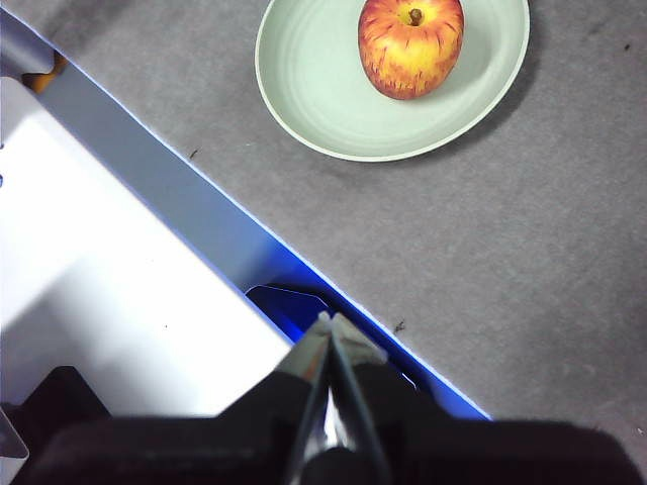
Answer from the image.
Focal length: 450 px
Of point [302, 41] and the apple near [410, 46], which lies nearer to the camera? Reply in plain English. The apple near [410, 46], it seems.
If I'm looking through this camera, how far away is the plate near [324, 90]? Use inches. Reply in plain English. About 14.5in.
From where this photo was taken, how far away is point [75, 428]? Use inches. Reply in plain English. 2.2in from the camera.
